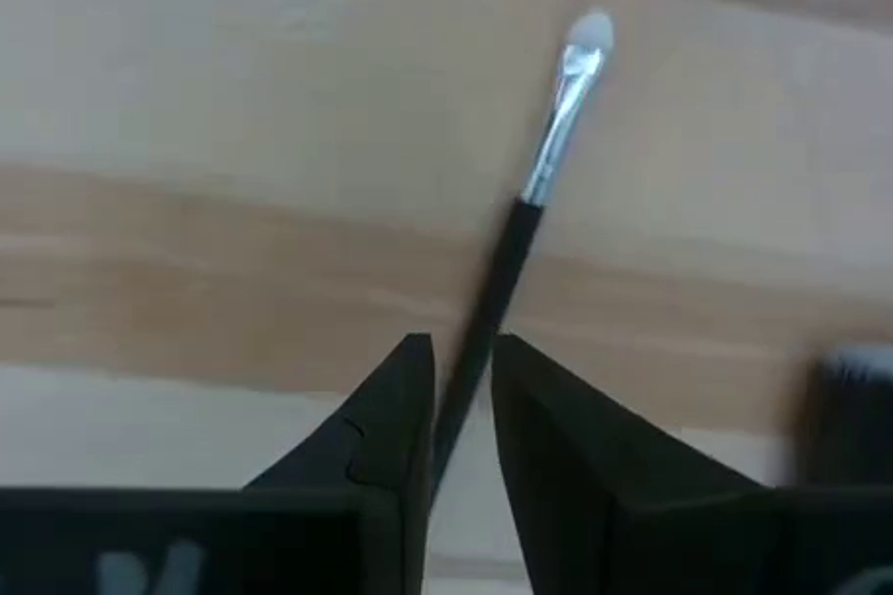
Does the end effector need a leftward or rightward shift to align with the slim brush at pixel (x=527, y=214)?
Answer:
right
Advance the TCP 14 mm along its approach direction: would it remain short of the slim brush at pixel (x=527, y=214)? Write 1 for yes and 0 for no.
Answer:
1
